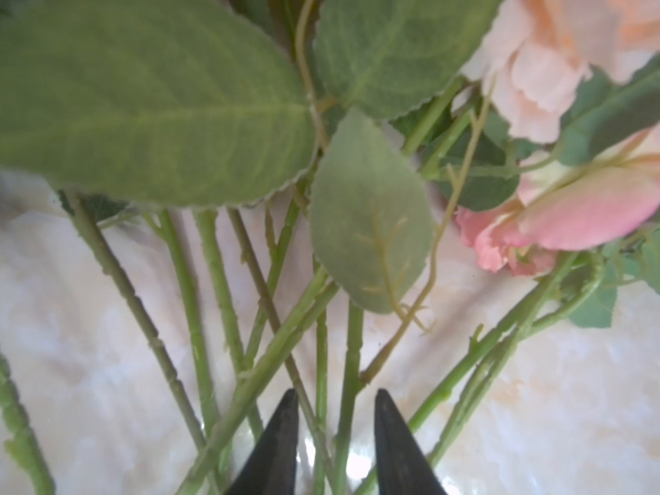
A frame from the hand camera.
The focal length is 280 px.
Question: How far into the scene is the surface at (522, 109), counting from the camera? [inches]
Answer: 2.7 inches

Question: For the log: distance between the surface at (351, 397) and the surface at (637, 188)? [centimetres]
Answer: 10.5 centimetres

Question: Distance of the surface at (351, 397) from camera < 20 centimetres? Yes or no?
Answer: yes

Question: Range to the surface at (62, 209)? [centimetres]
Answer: 12.5 centimetres

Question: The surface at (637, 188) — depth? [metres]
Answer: 0.079 metres

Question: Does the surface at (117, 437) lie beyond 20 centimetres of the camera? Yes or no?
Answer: no

